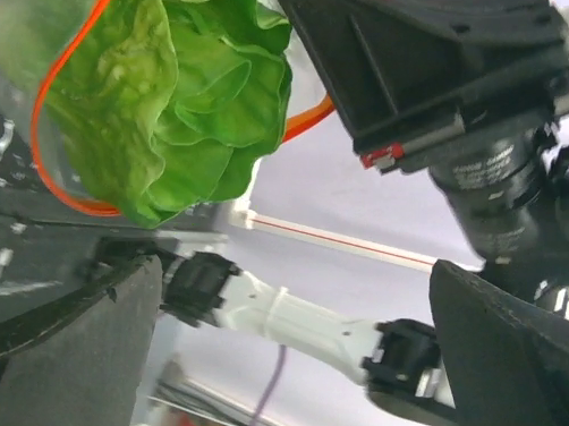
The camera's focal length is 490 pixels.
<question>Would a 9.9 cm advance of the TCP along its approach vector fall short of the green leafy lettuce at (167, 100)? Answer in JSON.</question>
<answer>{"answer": false}</answer>
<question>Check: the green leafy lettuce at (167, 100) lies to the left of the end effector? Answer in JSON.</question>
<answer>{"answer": true}</answer>
